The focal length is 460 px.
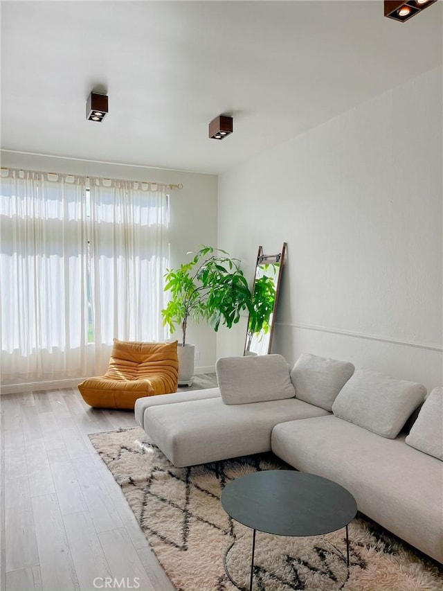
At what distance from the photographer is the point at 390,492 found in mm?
2236

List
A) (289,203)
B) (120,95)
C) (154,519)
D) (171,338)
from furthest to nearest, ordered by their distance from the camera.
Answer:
(171,338), (289,203), (120,95), (154,519)

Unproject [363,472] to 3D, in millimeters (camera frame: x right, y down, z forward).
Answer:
(742, 929, 2410)

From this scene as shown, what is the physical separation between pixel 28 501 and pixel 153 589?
1163 mm

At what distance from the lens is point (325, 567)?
7.02 feet

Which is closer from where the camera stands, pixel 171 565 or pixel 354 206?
pixel 171 565

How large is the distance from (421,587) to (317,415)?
144cm

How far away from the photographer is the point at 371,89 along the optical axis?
3.39m

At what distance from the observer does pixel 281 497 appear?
212 centimetres

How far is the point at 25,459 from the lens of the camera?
11.1ft

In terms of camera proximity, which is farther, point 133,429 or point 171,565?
point 133,429

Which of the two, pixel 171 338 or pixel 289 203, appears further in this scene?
pixel 171 338

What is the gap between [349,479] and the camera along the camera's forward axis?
2.45 metres

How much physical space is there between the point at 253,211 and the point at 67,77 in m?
2.73

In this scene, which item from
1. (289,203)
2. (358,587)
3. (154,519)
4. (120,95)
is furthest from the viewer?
(289,203)

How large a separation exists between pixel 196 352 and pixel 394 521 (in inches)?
166

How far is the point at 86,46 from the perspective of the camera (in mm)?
2691

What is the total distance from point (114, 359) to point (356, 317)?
2.69m

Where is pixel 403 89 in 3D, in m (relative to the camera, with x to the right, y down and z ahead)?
(1.31, -1.48, 3.30)

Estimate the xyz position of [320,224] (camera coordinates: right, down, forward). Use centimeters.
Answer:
(91, -65, 426)

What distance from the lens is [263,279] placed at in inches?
200

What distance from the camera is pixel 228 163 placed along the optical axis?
222 inches

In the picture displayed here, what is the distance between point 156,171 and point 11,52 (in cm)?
315
